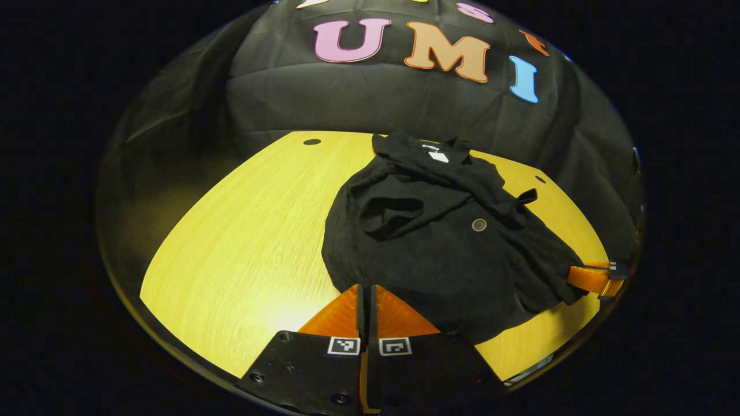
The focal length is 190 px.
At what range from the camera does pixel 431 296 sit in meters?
0.16

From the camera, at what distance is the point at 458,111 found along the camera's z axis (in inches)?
21.33

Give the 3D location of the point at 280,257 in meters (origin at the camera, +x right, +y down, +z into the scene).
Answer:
(-0.106, 0.064, 0.192)

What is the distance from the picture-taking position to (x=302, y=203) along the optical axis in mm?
272

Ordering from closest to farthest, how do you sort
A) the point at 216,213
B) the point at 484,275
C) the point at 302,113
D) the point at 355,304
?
the point at 355,304
the point at 484,275
the point at 216,213
the point at 302,113

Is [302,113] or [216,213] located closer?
[216,213]

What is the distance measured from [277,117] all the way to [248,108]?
0.17 meters

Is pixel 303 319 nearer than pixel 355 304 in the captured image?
No

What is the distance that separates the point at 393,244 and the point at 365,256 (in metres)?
0.04

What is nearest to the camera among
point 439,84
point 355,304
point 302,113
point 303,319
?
point 355,304

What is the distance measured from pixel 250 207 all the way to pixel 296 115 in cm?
54.1

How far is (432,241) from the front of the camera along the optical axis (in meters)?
0.22

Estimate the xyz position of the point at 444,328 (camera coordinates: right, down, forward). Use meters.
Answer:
(0.070, 0.127, 0.128)

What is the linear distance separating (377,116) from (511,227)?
595mm

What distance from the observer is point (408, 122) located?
23.74 inches

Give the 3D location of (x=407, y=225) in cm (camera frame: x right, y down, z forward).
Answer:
(4.9, 2.3, 23.3)

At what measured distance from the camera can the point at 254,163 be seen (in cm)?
37.5

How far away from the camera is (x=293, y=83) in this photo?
0.49 meters

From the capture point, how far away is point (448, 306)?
14.7cm

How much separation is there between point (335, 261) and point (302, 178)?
21.6 centimetres

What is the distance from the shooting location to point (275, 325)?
5.00 inches

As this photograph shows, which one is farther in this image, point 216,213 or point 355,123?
point 355,123

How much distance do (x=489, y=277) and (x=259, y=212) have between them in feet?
1.09
